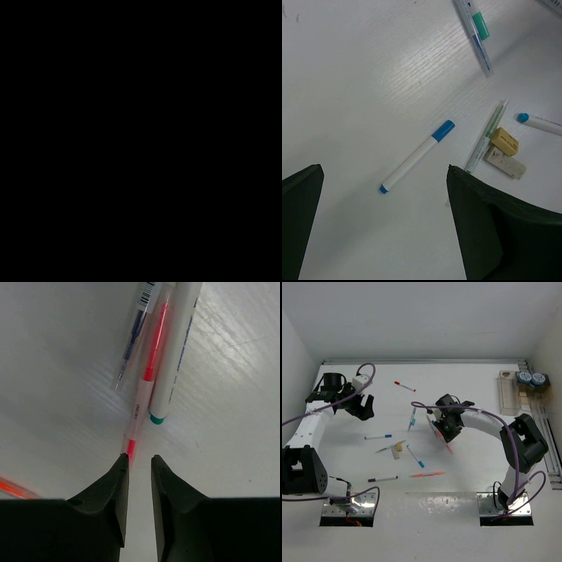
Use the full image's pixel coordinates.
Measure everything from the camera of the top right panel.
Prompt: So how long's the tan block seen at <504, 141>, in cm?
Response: 3.7 centimetres

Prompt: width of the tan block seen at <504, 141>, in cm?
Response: 2.3 centimetres

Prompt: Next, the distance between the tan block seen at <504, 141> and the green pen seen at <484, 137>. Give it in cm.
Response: 2.5 centimetres

